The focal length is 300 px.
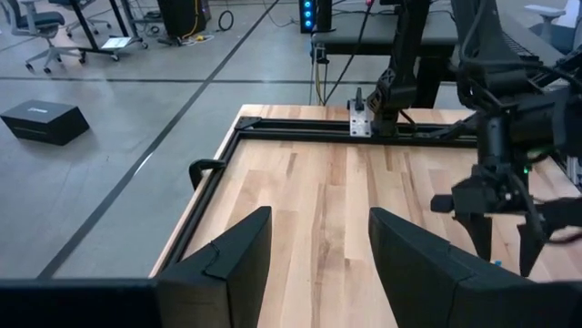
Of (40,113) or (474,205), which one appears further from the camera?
(40,113)

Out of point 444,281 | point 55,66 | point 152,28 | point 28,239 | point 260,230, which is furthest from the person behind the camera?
point 152,28

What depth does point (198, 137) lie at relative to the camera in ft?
7.462

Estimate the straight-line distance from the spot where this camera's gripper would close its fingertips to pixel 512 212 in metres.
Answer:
0.364

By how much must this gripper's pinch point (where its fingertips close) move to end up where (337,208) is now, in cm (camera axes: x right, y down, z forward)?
(7.5, 6.1, 45.8)

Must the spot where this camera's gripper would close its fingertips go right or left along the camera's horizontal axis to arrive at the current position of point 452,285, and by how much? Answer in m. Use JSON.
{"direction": "right", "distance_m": 0.022}

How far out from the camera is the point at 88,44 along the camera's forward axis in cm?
375.6

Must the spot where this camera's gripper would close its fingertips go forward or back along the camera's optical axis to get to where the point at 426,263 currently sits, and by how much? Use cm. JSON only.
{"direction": "back", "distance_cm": 4.2}

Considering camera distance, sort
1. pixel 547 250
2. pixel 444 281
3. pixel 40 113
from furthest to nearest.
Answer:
1. pixel 40 113
2. pixel 547 250
3. pixel 444 281

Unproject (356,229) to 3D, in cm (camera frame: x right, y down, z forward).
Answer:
(11.3, 11.2, 52.7)

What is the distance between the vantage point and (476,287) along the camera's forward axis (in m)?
0.054

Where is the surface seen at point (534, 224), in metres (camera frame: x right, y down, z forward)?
(0.279, 0.067, 0.337)

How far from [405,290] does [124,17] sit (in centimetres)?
537.6

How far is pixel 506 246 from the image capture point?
48.3 cm

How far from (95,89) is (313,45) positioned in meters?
3.006

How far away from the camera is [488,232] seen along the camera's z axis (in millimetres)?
425

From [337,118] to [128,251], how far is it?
4.367 ft

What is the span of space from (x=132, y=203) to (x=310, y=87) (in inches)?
72.96

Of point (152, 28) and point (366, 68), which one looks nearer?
point (366, 68)

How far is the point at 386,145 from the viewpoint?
0.710 m

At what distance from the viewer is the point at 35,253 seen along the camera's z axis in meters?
1.536

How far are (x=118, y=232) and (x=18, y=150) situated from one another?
1.431 meters

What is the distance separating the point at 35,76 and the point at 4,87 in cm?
35.6

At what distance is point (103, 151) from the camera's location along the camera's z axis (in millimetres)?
2207

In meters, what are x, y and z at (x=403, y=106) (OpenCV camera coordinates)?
(0.236, -0.130, 0.632)

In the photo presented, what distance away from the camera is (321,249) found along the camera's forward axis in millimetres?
501

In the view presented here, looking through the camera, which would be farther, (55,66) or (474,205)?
(55,66)
